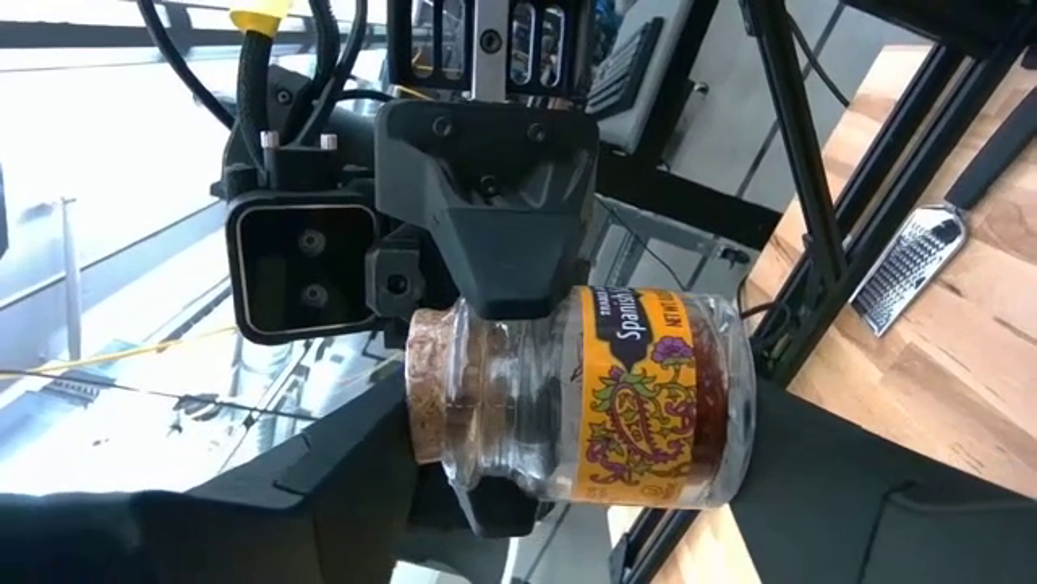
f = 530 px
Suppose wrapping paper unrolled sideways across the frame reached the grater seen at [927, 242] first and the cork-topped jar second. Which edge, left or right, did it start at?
Right
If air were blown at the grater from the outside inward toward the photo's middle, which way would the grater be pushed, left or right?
Left
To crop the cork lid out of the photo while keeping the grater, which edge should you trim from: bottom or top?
Bottom
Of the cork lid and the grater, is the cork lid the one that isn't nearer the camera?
No
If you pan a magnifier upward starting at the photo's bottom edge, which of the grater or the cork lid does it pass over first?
The cork lid
